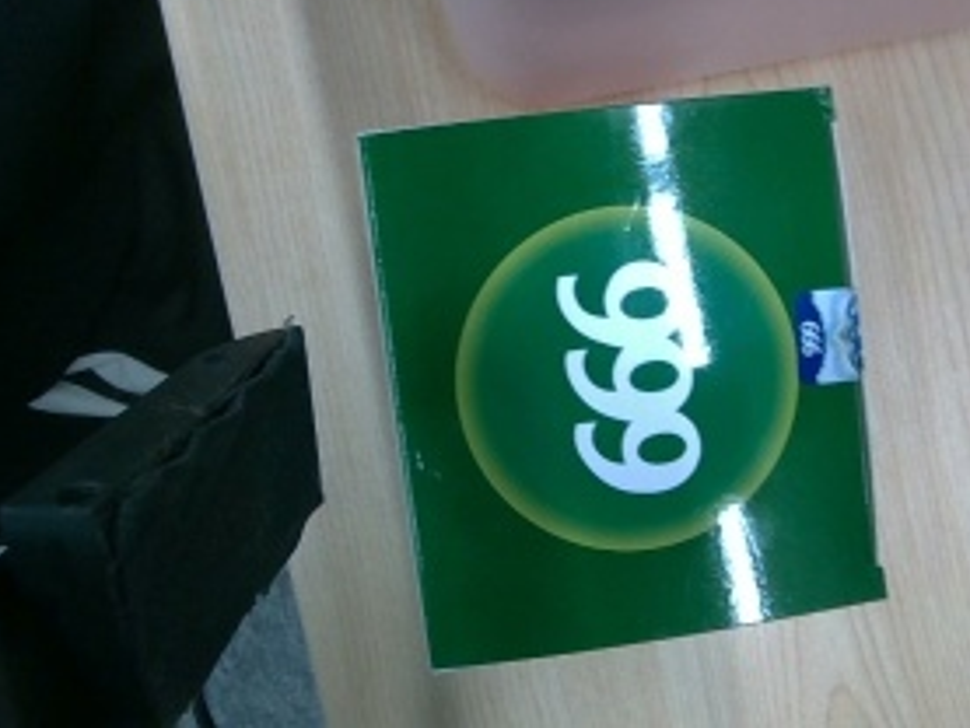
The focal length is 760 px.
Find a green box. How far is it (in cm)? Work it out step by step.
Location: (614, 250)
Edge pixels: (594, 109), (660, 633)
Size in pixels = sqrt((660 - 594)**2 + (633 - 109)**2) = 528 px
Actual size ~ 8.5 cm
Distance from the camera = focal length * actual size / size in pixels = 760 * 8.5 / 528 = 12.2 cm
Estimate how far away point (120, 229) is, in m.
0.262
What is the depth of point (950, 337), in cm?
20.9
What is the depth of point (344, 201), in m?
0.192
